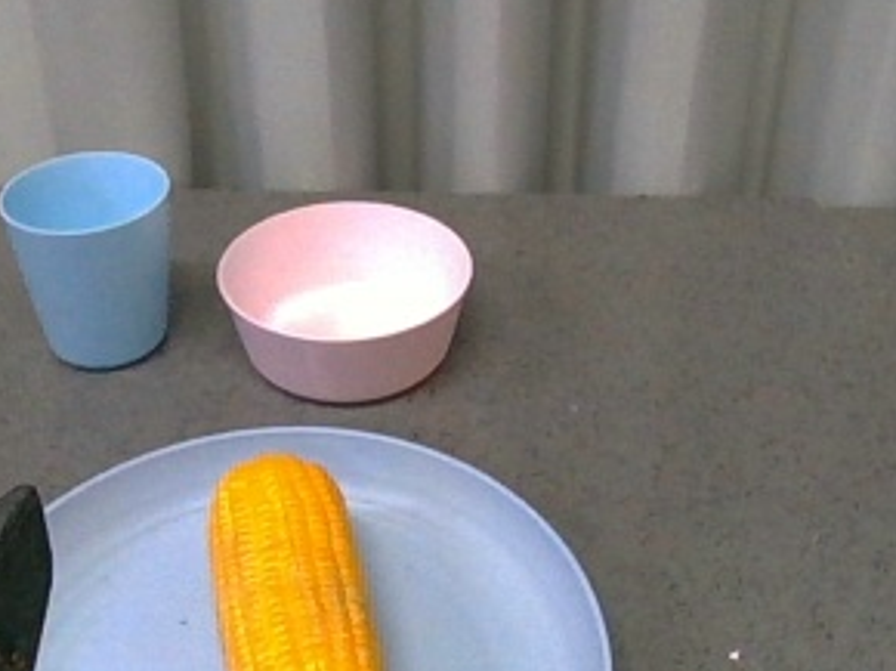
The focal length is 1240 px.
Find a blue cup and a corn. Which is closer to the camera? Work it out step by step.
Blue cup: at (100, 193), depth ≈ 60.2 cm
Corn: at (298, 641), depth ≈ 38.2 cm
Depths: 38.2 < 60.2
Closer to the camera: corn
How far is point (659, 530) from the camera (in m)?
0.488
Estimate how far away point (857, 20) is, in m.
0.691
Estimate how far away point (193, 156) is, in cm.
75.6
